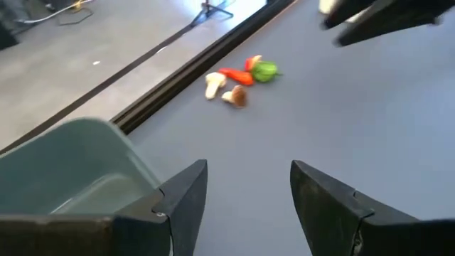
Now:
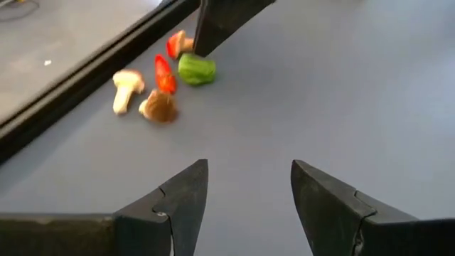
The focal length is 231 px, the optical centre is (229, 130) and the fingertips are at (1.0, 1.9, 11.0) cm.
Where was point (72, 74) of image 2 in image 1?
[179, 73]
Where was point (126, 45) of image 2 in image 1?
[212, 55]
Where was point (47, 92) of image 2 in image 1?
[164, 84]
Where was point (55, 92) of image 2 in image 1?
[168, 85]
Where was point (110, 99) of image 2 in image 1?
[203, 90]
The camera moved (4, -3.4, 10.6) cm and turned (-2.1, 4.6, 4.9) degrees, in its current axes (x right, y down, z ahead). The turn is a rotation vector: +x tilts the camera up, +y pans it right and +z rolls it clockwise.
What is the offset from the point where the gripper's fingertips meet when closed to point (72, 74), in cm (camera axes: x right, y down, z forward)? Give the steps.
Match in image 1: (179, 73)
Lens distortion: small
With the camera's turn undone = (179, 73) rotated by (2.1, -4.6, -4.9) degrees = (153, 68)
Disparity in x = 153 - 72 = 81 px
Pixels from centre = 153 - 229 = -76 px
Depth = (focal length * move right - pixels from centre * move ahead) / disparity = (231 * 4 - (-76) * 10.6) / 81 = (924 - (-805.6)) / 81 = 1729.6 / 81 = 21.4 cm
Right of the camera ≈ -14.7 cm
Down from the camera ≈ -5.3 cm
Offset = (right, down, depth) - fingertips = (-14.7, -5.3, 21.4) - (1.0, 1.9, 11.0) = (-15.7, -7.2, 10.4) cm
Would the fingertips close on that exact spot? no
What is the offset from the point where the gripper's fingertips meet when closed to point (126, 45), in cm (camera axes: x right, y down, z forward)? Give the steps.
Match in image 1: (212, 55)
Lens distortion: small
With the camera's turn undone = (212, 55) rotated by (2.1, -4.6, -4.9) degrees = (186, 47)
Disparity in x = 186 - 126 = 60 px
Pixels from centre = 186 - 229 = -43 px
Depth = (focal length * move right - pixels from centre * move ahead) / disparity = (231 * 4 - (-43) * 10.6) / 60 = (924 - (-455.8)) / 60 = 1379.8 / 60 = 23.0 cm
Right of the camera ≈ -10.4 cm
Down from the camera ≈ -8.6 cm
Offset = (right, down, depth) - fingertips = (-10.4, -8.6, 23.0) - (1.0, 1.9, 11.0) = (-11.4, -10.5, 12.0) cm
Would the fingertips close on that exact spot? no
